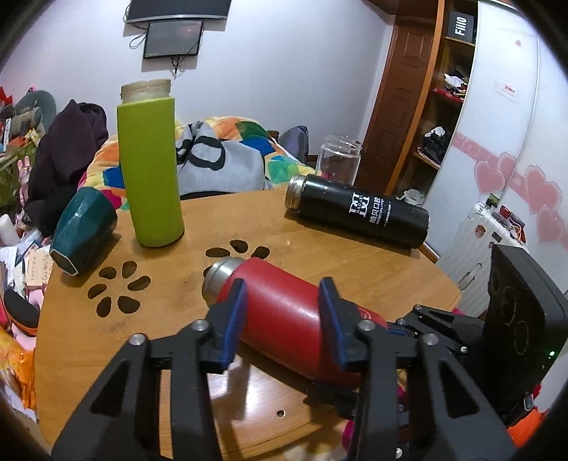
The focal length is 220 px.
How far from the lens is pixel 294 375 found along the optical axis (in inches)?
5.51

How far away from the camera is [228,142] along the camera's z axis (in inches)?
23.80

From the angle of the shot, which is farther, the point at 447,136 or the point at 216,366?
the point at 447,136

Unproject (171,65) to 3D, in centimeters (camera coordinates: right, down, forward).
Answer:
(-82.7, -119.7, 109.5)

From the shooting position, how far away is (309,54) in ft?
4.90

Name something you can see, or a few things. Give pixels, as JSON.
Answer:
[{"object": "black box", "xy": [460, 25]}]

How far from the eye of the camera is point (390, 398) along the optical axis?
43 millimetres

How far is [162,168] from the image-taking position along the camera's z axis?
7.46 inches

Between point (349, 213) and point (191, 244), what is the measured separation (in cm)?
20.5

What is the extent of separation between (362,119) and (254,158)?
230.5cm

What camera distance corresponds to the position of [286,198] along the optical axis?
302 mm

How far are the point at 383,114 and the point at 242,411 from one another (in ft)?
8.64

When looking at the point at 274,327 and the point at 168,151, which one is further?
the point at 168,151

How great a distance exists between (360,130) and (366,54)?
0.98 metres

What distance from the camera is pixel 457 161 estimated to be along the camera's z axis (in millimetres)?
1004

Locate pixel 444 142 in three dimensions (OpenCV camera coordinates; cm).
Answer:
(115.6, -62.9, 116.8)

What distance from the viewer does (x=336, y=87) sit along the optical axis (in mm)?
1843

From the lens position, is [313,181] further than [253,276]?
Yes
